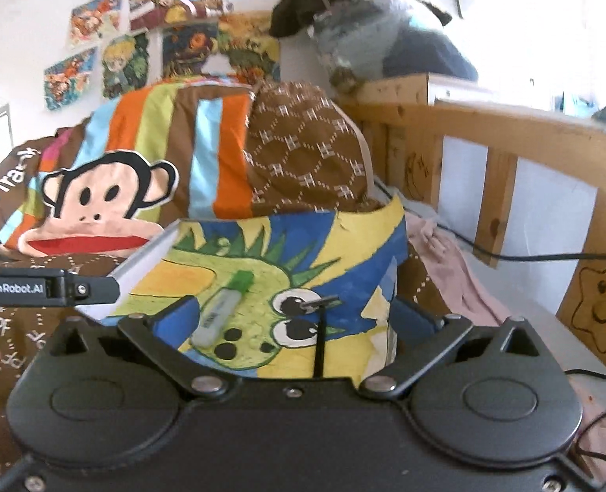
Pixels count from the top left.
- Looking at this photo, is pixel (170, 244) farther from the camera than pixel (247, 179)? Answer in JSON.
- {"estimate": false}
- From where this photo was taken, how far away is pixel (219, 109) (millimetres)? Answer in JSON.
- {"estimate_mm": 592}
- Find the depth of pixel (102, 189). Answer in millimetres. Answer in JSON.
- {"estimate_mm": 496}
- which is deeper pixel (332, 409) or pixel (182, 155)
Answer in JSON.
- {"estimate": "pixel (182, 155)"}
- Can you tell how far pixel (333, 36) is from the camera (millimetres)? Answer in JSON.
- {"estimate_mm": 765}
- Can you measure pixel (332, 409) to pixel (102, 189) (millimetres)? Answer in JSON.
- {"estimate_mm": 630}
